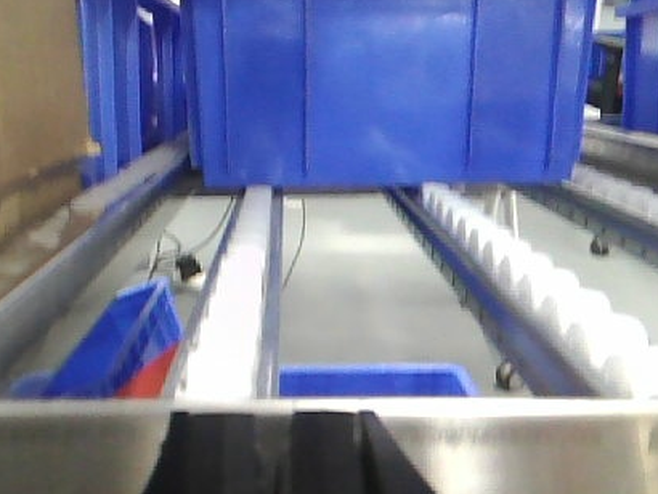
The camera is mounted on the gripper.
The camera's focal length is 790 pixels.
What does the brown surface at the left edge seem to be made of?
Cardboard
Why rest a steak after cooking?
Resting lets the juices settle back into the meat, so less is lost when you cut it.
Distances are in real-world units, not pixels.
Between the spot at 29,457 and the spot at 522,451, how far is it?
Around 114 mm, point to point.
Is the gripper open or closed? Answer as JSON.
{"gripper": "closed"}
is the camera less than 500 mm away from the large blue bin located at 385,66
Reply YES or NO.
NO.
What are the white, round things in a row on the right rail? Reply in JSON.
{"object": "rollers"}
